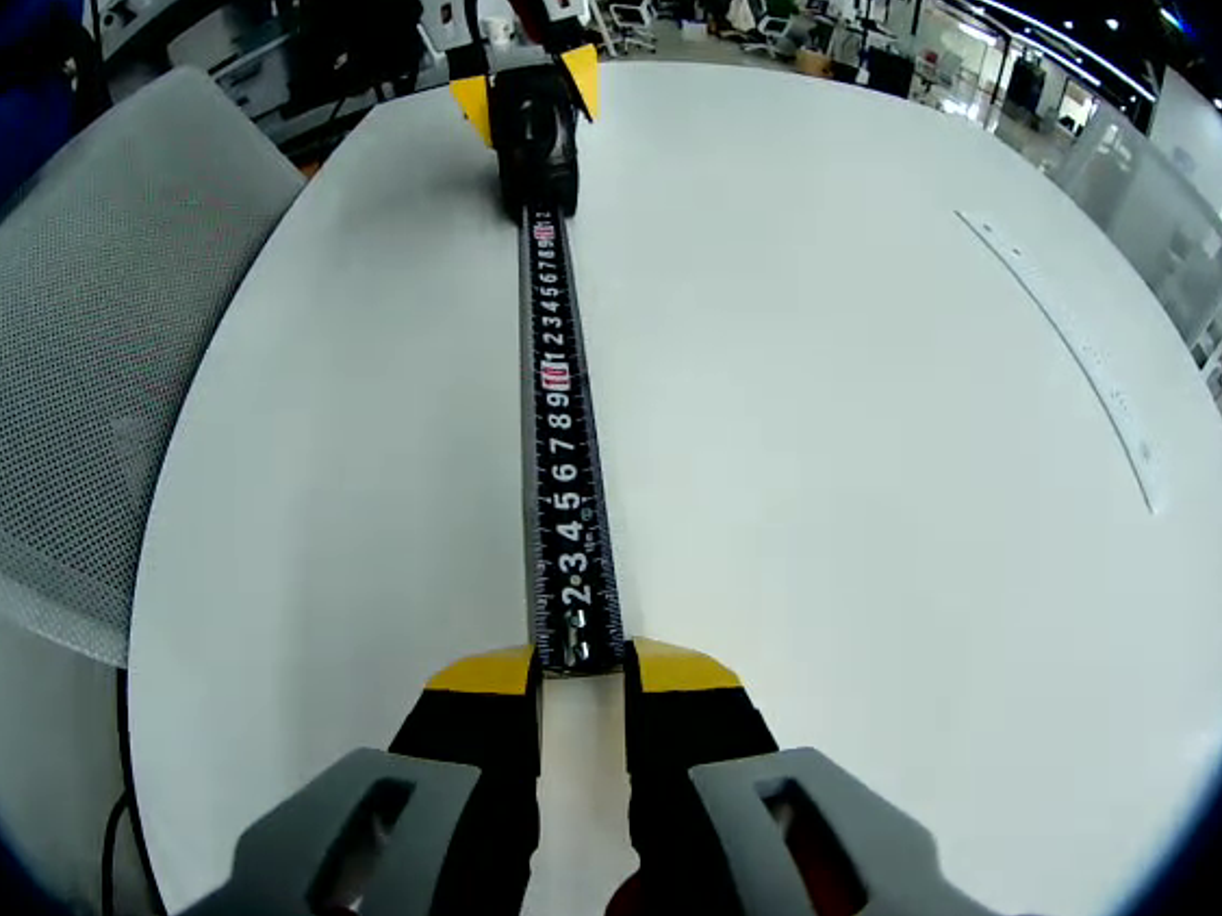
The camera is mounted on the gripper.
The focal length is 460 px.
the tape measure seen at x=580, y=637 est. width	2 cm
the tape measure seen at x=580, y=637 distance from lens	11 cm
